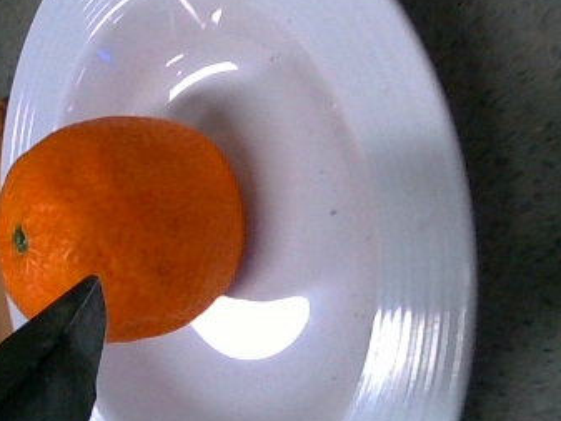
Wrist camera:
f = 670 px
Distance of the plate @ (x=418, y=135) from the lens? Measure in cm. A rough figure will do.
15 centimeters.
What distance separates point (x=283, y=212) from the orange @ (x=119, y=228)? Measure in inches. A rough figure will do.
2 inches.
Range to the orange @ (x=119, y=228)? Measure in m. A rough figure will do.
0.18 meters.
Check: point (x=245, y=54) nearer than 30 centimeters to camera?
Yep.
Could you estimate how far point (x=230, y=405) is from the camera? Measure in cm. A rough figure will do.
23 centimeters.
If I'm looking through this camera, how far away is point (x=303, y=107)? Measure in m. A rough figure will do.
0.20 meters.
